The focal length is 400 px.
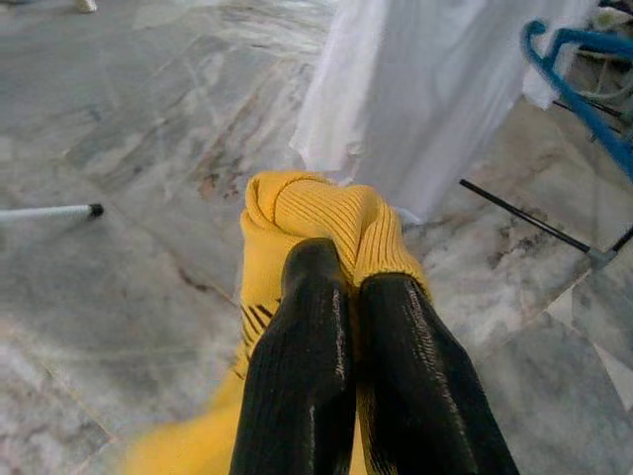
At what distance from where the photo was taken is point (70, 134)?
1037 millimetres

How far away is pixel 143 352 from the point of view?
0.758 meters

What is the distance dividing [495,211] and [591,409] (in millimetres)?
518

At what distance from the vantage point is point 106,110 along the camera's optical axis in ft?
3.625

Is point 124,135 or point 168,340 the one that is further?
point 124,135

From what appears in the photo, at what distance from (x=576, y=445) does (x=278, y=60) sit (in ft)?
4.390

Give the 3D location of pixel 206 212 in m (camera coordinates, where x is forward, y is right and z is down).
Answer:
(0.958, -0.274, -0.062)

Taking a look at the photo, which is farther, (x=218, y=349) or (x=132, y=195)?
(x=132, y=195)

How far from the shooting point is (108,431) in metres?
0.677

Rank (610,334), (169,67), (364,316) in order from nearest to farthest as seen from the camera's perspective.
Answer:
(364,316) → (610,334) → (169,67)

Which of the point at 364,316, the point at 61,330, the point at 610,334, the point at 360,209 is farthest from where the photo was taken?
the point at 610,334

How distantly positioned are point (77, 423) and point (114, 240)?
374 mm

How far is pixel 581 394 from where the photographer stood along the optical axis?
0.852 m

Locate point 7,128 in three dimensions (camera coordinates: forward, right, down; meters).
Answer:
(1.019, -0.801, -0.281)

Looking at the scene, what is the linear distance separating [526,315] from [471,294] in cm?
13.8

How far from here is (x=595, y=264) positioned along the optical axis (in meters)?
1.057

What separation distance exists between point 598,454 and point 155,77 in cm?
145.7

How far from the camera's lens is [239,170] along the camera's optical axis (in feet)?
3.447

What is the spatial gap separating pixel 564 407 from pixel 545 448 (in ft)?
0.344

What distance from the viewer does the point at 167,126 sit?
3.627 ft

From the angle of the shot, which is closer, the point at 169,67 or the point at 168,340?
the point at 168,340

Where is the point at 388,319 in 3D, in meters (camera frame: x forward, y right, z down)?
(0.066, 0.011, 0.013)

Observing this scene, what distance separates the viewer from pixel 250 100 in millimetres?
1223
